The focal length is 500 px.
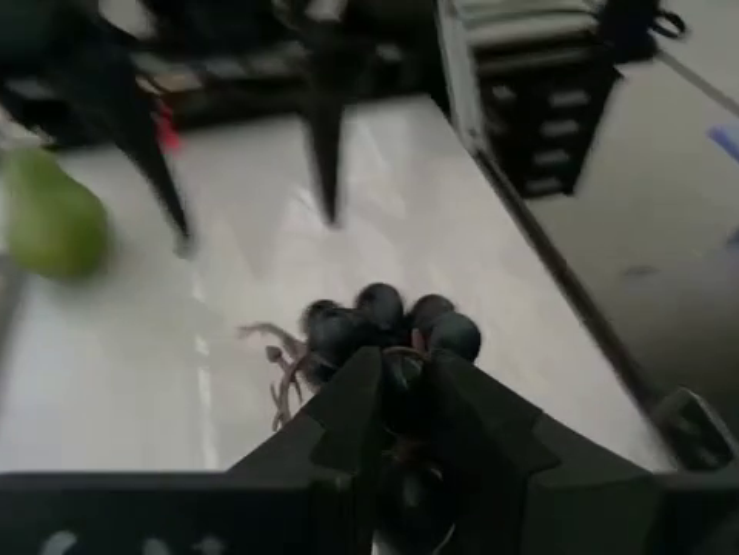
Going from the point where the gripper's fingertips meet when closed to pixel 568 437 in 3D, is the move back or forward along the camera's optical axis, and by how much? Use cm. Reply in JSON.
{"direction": "back", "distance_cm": 4.2}

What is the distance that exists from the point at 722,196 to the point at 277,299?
67.51 inches

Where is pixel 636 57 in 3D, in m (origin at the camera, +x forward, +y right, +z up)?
(0.573, 0.306, 0.251)

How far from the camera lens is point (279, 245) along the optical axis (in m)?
0.402

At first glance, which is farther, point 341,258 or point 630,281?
point 630,281

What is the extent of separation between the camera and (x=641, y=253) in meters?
1.418

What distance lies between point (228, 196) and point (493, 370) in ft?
0.883

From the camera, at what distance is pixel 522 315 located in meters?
0.356

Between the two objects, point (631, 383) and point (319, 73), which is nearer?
point (319, 73)

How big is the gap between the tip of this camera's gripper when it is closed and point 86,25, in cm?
18.5

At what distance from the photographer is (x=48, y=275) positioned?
0.369 metres

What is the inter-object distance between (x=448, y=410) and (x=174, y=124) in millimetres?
490

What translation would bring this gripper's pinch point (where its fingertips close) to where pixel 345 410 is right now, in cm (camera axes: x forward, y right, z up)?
(-3.5, -1.2, 0.0)

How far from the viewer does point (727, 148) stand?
2.485 feet

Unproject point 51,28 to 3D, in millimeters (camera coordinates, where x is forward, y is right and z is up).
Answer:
(180, -117, 91)

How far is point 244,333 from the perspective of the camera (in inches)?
13.73

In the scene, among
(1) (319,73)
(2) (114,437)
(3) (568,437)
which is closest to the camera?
(3) (568,437)

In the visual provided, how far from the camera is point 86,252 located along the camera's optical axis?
36.6cm

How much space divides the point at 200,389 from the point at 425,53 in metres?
0.389

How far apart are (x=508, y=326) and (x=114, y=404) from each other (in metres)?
0.268

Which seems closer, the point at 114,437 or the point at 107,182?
the point at 114,437

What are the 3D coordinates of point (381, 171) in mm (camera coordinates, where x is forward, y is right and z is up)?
(460, 10, 97)

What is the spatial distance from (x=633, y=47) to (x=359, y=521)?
2.135 ft

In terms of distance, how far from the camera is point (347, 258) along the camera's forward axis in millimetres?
393

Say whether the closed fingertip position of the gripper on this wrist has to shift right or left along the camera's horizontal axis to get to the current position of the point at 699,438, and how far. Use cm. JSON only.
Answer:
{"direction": "right", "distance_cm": 16.1}

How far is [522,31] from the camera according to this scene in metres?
0.594

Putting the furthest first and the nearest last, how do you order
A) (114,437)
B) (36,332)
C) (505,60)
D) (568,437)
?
(505,60), (36,332), (114,437), (568,437)
